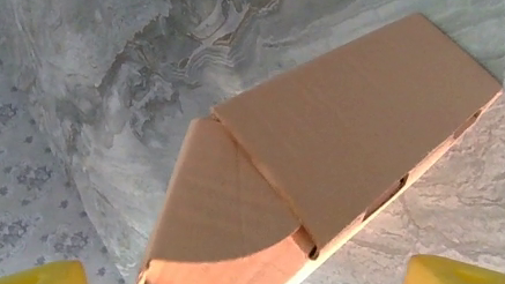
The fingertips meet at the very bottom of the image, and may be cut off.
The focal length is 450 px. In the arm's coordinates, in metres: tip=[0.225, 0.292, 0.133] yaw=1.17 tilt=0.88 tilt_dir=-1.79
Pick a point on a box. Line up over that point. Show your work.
Box: pixel (333, 133)
Going straight down, the gripper lands at: (297, 243)
Gap right in the image ≈ -0.013 m, after correcting for the viewing angle (in raw pixels, the point is right of the landing spot)
Gap up in the image ≈ 0.012 m
Image right, in the arm's axes = (cos(yaw), sin(yaw)) = (cos(1.17), sin(1.17)) = (0.390, 0.921)
Image up, in the arm's axes = (-sin(yaw), cos(yaw)) = (-0.921, 0.390)
Move = gap right × image right + gap up × image up = -0.013 × (0.390, 0.921) + 0.012 × (-0.921, 0.390) = (-0.016, -0.007) m
Goal = tip + move = (0.225, 0.292) + (-0.016, -0.007) = (0.209, 0.285) m
Distance to move = √((-0.016)² + (-0.007)²) = 0.017 m
Already lined up (within 0.02 m)? 0.017 < 0.02, so yes
